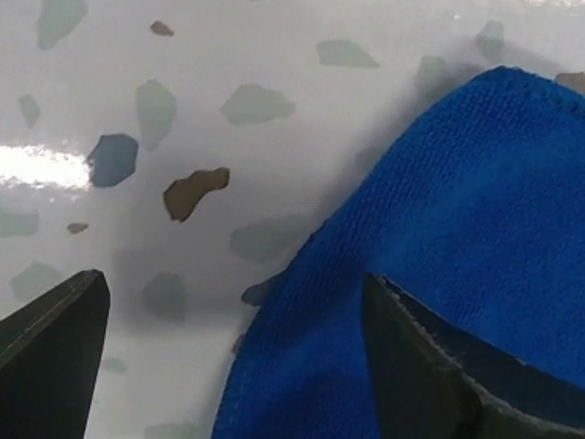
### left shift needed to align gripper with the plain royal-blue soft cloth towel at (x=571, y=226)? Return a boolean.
false

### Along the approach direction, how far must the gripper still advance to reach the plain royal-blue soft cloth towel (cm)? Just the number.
1.8

